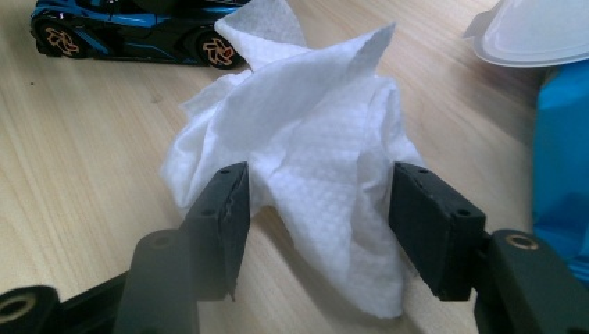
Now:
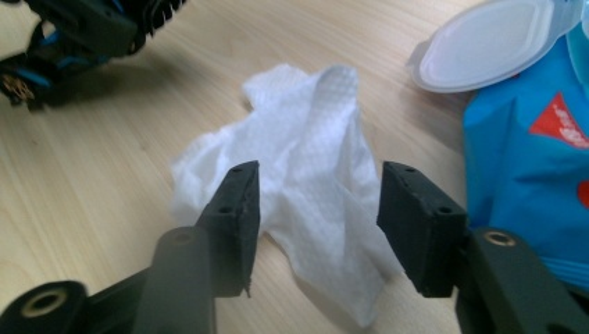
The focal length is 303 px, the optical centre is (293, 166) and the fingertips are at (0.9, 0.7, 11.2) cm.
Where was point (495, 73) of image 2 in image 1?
[583, 48]
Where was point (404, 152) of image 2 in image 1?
[456, 135]
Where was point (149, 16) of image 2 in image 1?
out of view
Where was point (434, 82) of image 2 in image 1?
[500, 55]
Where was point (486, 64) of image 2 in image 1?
[574, 37]
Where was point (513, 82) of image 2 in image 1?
out of view
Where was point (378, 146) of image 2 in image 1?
[425, 125]
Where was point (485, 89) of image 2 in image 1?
[570, 67]
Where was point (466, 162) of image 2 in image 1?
[533, 151]
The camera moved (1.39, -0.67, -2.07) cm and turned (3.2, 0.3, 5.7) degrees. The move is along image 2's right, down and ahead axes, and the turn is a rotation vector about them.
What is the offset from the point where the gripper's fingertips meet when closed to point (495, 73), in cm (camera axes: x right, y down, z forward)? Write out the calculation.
Same point in image 1: (583, 48)
Lens distortion: small
Corrected for the turn = (583, 48) rotated by (-3.2, -0.3, -5.7) degrees = (562, 40)
Parallax in x = 562 - 495 = 67 px
Pixels from centre = 562 - 293 = 269 px
Depth = (focal length * move right - pixels from centre * move ahead) / parallax = (303 * 1.39 - 269 * (-2.07)) / 67 = (421.17 - (-556.83)) / 67 = 978 / 67 = 14.6 cm
Right of the camera = (x - centre x) * depth / focal length = (495 - 293) * 14.6 / 303 = 9.7 cm
Down from the camera = (y - centre y) * depth / focal length = (73 - 166) * 14.6 / 303 = -4.5 cm
Offset = (right, down, depth) - fingertips = (9.7, -4.5, 14.6) - (0.9, 0.7, 11.2) = (8.8, -5.2, 3.4) cm
Between the fingers? no
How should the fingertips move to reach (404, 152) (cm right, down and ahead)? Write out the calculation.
Same point in image 1: (456, 135)
Lens distortion: small
Corrected for the turn = (456, 135) rotated by (-3.2, -0.3, -5.7) degrees = (450, 136)
Parallax in x = 450 - 404 = 46 px
Pixels from centre = 450 - 293 = 157 px
Depth = (focal length * move right - pixels from centre * move ahead) / parallax = (303 * 1.39 - 157 * (-2.07)) / 46 = (421.17 - (-324.99)) / 46 = 746.16 / 46 = 16.2 cm
Right of the camera = (x - centre x) * depth / focal length = (404 - 293) * 16.2 / 303 = 5.9 cm
Down from the camera = (y - centre y) * depth / focal length = (152 - 166) * 16.2 / 303 = -0.7 cm
Offset = (right, down, depth) - fingertips = (5.9, -0.7, 16.2) - (0.9, 0.7, 11.2) = (5.0, -1.4, 5.0) cm
Between the fingers? no
